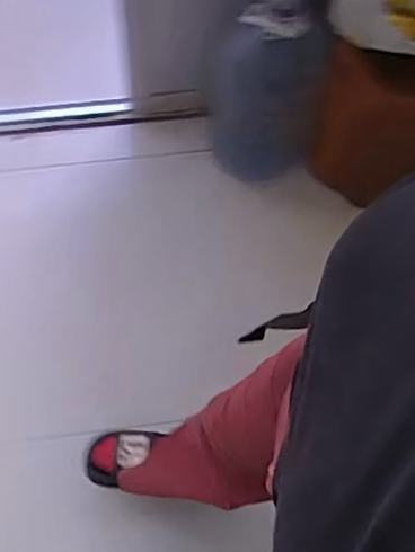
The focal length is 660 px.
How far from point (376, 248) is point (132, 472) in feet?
2.783

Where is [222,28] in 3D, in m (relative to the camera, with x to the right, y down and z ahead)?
(0.034, -0.563, 1.510)

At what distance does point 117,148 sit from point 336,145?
0.494 meters

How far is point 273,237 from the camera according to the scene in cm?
147.7

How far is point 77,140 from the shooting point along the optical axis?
1.484m

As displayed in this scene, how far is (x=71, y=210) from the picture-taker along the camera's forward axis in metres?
1.535

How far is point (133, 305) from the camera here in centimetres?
162.8

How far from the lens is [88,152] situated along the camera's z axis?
58.35 inches

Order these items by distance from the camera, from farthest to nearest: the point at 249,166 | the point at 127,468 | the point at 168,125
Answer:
the point at 168,125 → the point at 249,166 → the point at 127,468

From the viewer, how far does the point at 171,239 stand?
153.9 centimetres

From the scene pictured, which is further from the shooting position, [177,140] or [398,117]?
[177,140]

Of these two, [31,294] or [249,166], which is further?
[31,294]

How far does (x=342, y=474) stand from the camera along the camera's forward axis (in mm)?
297

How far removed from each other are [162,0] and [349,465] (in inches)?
51.41

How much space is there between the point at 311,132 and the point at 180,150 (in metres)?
0.342

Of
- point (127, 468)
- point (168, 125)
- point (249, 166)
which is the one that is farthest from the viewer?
point (168, 125)

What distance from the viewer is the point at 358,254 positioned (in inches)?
15.09

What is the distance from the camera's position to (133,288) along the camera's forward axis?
5.280ft

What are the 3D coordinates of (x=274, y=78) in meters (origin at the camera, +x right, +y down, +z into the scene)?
(0.118, -0.348, 1.173)

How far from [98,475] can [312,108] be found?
0.769 m

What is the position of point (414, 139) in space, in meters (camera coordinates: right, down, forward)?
(0.389, -0.258, 1.264)

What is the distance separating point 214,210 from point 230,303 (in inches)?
9.29

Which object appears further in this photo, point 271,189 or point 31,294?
point 31,294
